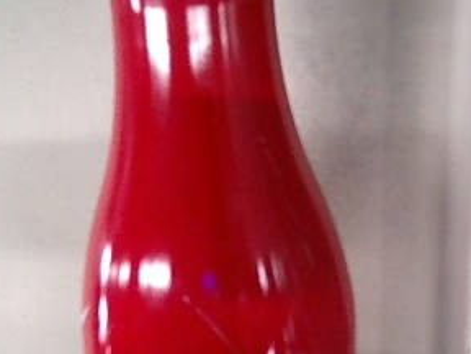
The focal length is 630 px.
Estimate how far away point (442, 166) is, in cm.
15.6
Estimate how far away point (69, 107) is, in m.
0.176
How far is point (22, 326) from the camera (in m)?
0.194
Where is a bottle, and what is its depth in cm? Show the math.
Position in the image: (219, 338)
Opposite edges: (92, 236), (336, 236)
Apparent span = 336 - 92 = 244 px
Actual span ~ 3.8 cm
Depth = focal length * actual span / apparent span = 630 * 3.8 / 244 = 9.8 cm
